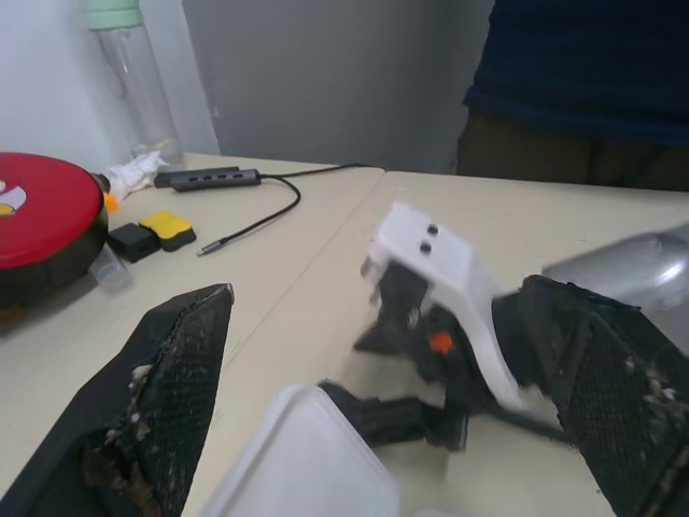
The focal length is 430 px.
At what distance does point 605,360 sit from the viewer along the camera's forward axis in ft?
0.236

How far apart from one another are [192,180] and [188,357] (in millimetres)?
631

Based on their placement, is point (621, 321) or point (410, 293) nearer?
point (621, 321)

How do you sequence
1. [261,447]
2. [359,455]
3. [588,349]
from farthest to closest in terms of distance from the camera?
[359,455]
[261,447]
[588,349]

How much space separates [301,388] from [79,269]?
348 mm

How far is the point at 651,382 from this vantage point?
0.062m

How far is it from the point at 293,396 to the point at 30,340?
0.351m

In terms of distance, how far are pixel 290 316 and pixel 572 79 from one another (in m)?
0.388

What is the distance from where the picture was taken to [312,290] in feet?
1.331

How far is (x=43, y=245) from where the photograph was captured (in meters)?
0.382

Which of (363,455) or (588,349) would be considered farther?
(363,455)

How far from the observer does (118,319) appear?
16.04 inches

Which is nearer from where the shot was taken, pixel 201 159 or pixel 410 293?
pixel 410 293

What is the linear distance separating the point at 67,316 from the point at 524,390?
42.3 centimetres

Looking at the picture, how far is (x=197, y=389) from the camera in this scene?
0.255ft

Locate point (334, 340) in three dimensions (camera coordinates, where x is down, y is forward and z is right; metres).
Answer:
(0.064, 0.341, -0.008)

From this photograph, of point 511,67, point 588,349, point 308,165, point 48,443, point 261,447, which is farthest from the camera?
point 308,165

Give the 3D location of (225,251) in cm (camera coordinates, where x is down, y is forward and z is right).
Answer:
(-1.0, 48.9, -13.6)

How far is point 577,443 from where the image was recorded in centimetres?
8.0

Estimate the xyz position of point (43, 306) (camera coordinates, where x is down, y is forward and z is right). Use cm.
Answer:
(4.8, 44.1, -31.3)

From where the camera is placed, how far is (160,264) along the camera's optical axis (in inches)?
19.04

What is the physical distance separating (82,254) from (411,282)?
36.4cm

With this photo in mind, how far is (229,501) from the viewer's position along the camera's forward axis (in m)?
0.144
